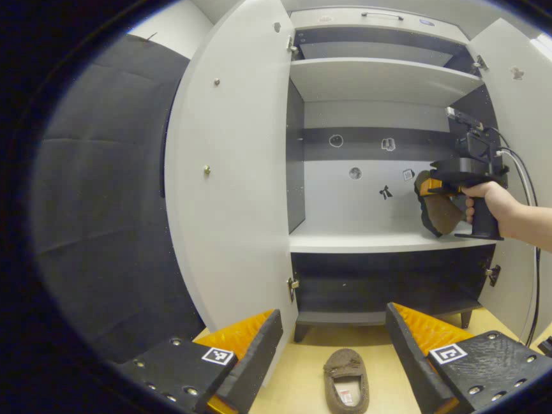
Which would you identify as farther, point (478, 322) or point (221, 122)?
point (478, 322)

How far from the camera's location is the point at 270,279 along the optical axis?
0.980 ft

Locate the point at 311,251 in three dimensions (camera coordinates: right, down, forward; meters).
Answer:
(0.065, 0.095, 0.374)

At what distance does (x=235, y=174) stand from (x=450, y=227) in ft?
1.328

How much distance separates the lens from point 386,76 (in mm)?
352

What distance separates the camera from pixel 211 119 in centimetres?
16.7

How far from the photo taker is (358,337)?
0.401 meters

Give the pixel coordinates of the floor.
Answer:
[301, 384]

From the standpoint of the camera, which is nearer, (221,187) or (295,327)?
(221,187)

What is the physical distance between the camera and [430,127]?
47.0cm

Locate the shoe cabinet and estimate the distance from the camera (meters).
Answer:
(378, 81), 0.390 meters

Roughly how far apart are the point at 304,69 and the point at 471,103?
46.4cm

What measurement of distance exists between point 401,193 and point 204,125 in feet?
1.950

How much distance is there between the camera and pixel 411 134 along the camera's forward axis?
498 mm

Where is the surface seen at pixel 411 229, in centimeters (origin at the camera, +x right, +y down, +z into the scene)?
(32.2, 6.6, 41.1)

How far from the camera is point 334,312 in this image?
40.4 centimetres

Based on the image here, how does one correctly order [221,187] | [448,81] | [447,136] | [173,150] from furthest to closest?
[447,136], [448,81], [221,187], [173,150]

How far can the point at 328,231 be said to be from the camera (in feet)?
1.535

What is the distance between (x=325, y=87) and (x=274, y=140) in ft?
1.057
